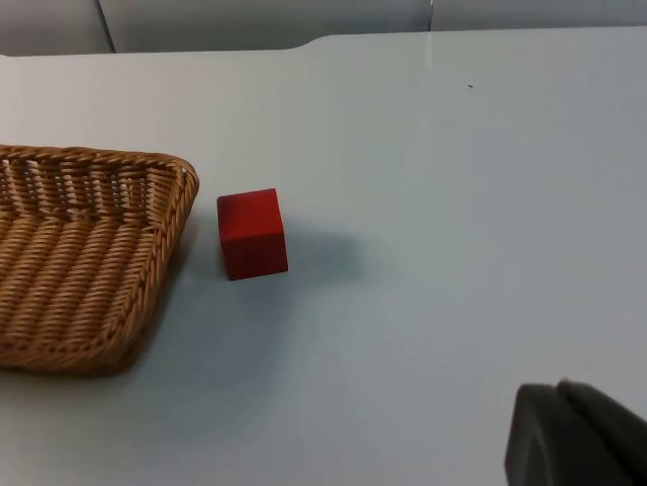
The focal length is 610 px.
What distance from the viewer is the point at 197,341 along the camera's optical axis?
0.46m

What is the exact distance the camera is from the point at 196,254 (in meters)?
0.52

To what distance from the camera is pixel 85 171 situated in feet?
1.65

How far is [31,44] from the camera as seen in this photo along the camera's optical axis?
2.641ft

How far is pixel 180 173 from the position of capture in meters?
0.49

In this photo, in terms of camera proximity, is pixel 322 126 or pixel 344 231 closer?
pixel 344 231

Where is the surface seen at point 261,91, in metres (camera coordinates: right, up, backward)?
(-0.067, 0.186, -0.679)

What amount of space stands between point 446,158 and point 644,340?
0.24 meters

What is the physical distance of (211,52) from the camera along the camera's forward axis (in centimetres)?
73.4

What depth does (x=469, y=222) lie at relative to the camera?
0.54 meters

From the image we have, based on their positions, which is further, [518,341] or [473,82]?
[473,82]

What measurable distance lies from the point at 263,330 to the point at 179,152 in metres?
0.24

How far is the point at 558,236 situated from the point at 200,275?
0.984 feet

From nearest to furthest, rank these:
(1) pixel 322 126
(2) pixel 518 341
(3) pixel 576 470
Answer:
1. (3) pixel 576 470
2. (2) pixel 518 341
3. (1) pixel 322 126

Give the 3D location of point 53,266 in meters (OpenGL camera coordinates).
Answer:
(-0.212, -0.005, -0.490)

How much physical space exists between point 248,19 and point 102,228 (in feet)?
1.25

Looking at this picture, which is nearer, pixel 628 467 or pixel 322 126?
pixel 628 467

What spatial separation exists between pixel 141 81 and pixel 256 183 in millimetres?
226

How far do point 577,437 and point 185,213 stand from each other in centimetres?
41.7

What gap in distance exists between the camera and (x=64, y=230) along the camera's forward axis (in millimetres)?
520

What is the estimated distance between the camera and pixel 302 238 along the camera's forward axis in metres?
0.53

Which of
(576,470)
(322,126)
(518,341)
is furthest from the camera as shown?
(322,126)

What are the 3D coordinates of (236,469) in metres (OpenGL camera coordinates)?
(-0.055, -0.133, -0.396)
